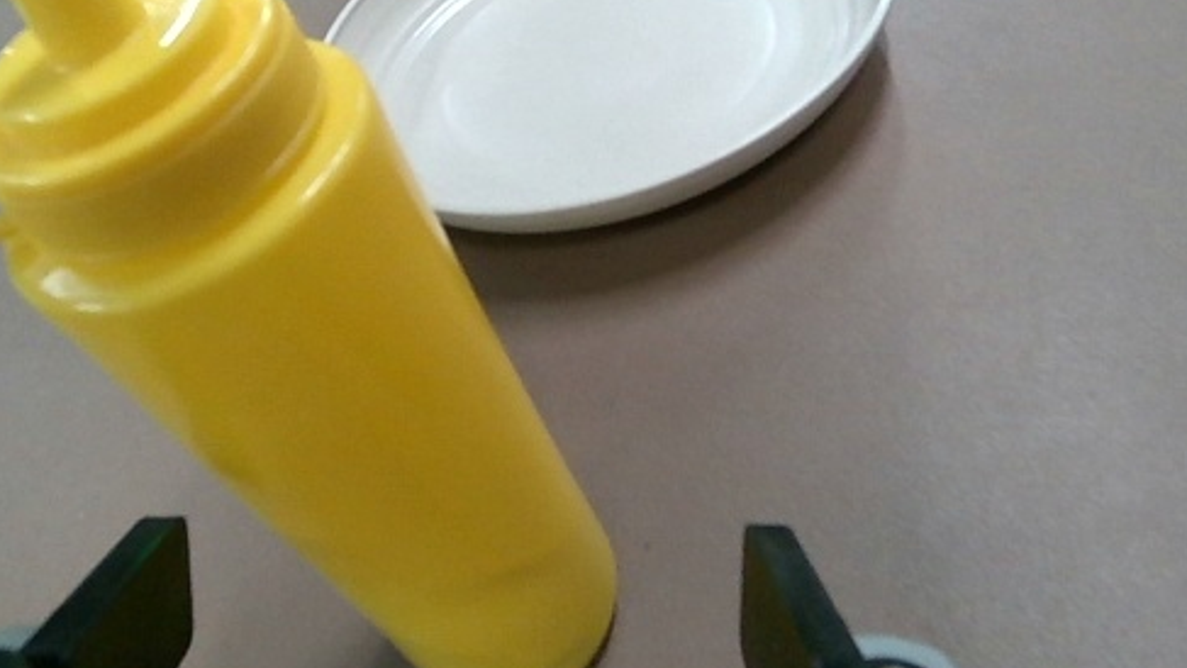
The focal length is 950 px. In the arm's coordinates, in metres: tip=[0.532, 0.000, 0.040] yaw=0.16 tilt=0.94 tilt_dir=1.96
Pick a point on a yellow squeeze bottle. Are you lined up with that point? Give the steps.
Yellow squeeze bottle: pixel (193, 167)
Going straight down, the gripper lands at: (475, 545)
Error right in the image ≈ 0.007 m (measured parallel to the ground, though from here the point appears left of the landing spot)
Error up in the image ≈ -0.005 m (measured parallel to the ground, though from here the point appears above the landing spot)
Image right, in the arm's axes = (cos(yaw), sin(yaw)) = (cos(0.16), sin(0.16)) = (0.987, 0.159)
Image up, in the arm's axes = (-sin(yaw), cos(yaw)) = (-0.159, 0.987)
Move = error right × image right + error up × image up = 0.007 × (0.987, 0.159) + (-0.005) × (-0.159, 0.987) = (0.008, -0.004) m
Goal = tip + move = (0.532, 0.000) + (0.008, -0.004) = (0.540, -0.004) m
Length of the move = √(0.008² + (-0.004)²) = 0.009 m
Lined up (within 0.02 m)? 0.009 < 0.02, so yes
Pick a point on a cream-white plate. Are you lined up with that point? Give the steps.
Cream-white plate: pixel (610, 37)
Going straight down, the gripper lands at: (475, 545)
Error right in the image ≈ 0.027 m
Error up in the image ≈ 0.200 m
Image right, in the arm's axes = (cos(yaw), sin(yaw)) = (cos(0.16), sin(0.16)) = (0.987, 0.159)
Image up, in the arm's axes = (-sin(yaw), cos(yaw)) = (-0.159, 0.987)
Move = error right × image right + error up × image up = 0.027 × (0.987, 0.159) + 0.200 × (-0.159, 0.987) = (-0.005, 0.202) m
Goal = tip + move = (0.532, 0.000) + (-0.005, 0.202) = (0.527, 0.202) m
Length of the move = √((-0.005)² + 0.202²) = 0.202 m
Lined up (within 0.02 m)? 0.202 ≥ 0.02, so no
